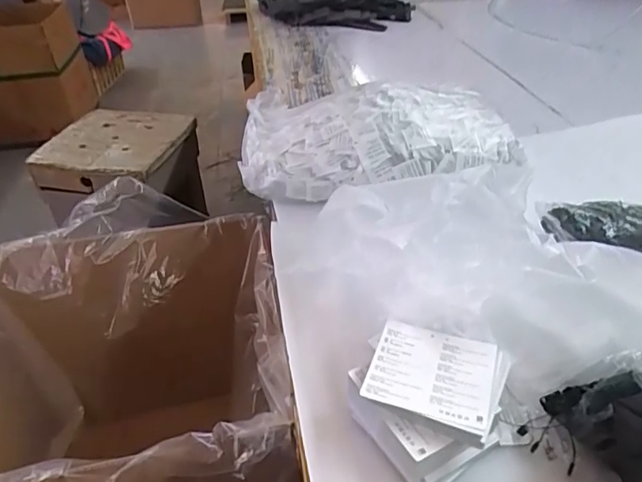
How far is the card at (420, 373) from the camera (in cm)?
42.6
